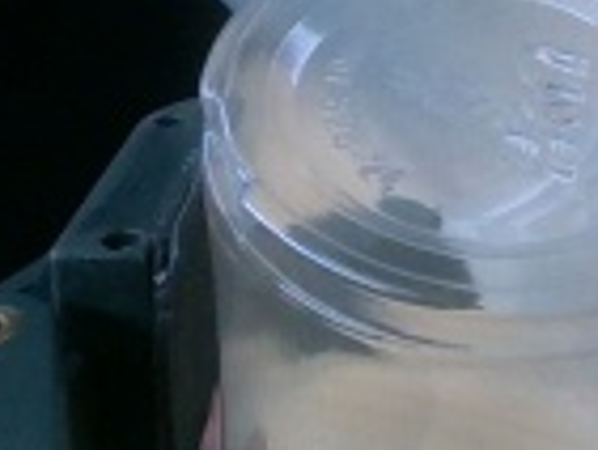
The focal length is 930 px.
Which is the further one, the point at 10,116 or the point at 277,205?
the point at 10,116

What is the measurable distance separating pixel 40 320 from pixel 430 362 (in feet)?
0.10

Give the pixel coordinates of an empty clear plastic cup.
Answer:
(464, 320)

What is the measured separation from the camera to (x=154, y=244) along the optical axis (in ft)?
0.25

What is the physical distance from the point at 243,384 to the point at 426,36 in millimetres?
39

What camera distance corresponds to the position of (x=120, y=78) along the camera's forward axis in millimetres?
1091

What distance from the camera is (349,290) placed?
7.6 cm

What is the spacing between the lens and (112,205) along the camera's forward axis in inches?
3.15

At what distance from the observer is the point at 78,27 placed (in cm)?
103.2

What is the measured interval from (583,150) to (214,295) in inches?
1.46

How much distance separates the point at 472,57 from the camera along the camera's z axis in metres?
0.09

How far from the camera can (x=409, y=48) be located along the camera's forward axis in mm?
93

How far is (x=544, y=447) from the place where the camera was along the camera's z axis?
83mm

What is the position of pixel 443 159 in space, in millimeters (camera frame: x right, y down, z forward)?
(14, -6, 85)

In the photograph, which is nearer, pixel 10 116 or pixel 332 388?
pixel 332 388

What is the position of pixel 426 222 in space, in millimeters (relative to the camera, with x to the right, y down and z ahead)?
(11, 0, 80)

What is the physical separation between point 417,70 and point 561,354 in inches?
1.25
